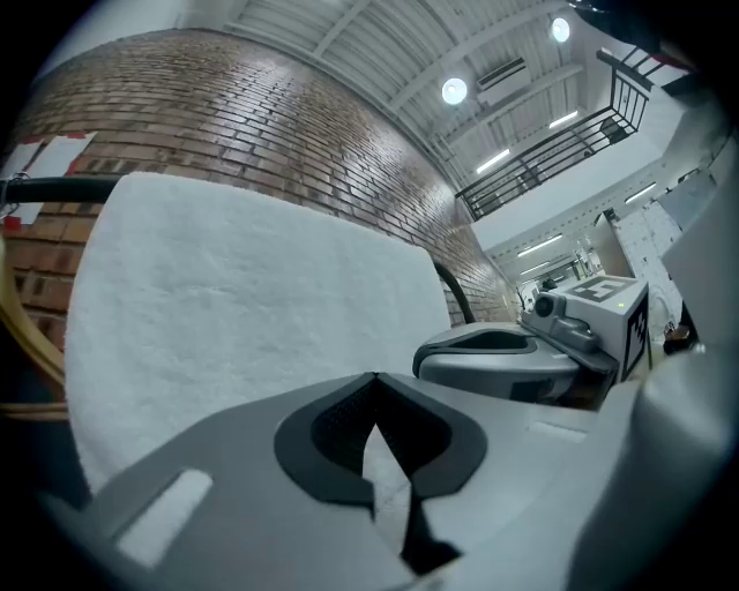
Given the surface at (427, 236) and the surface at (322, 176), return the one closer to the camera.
surface at (322, 176)

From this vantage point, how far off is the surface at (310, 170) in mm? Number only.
496

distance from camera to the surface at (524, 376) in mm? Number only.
66

